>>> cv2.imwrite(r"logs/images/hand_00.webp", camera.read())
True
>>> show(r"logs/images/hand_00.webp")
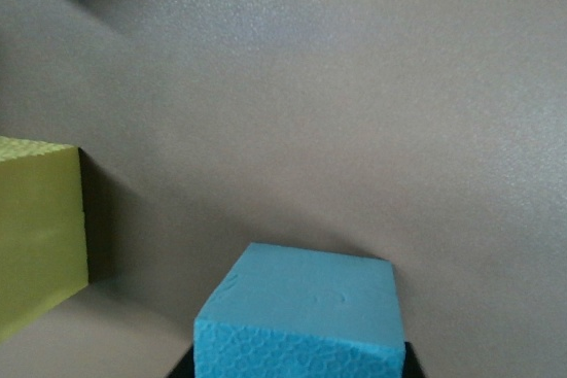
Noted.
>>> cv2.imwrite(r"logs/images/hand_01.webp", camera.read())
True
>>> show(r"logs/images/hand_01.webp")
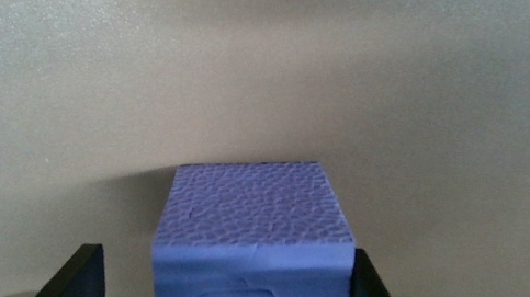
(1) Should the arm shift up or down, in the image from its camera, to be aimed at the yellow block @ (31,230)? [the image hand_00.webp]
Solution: Up
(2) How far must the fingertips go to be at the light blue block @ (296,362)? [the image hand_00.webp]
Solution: Roughly 0.059 m
